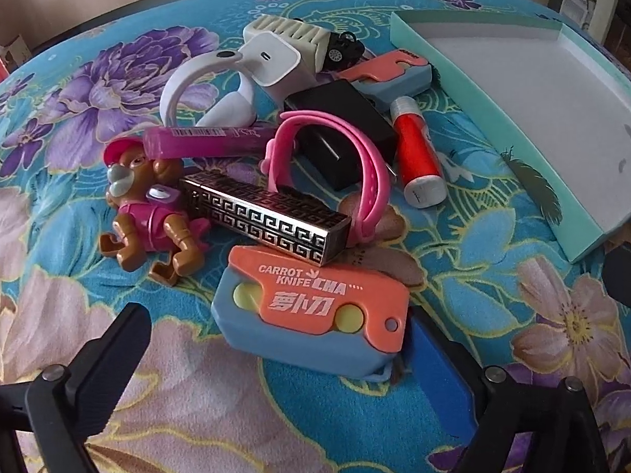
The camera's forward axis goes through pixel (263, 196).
Q: Determine the 3D coordinates of the patterned harmonica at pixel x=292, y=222 in the camera frame, defined as x right, y down, z forward, and express them in cm.
A: (0.8, 0.3, 11.6)
Q: Please state where the brown monkey toy is relative to the camera as three numbers (x, y, z) in cm, using axes x right, y down, z forward.
A: (-5.3, 0.3, 13.0)
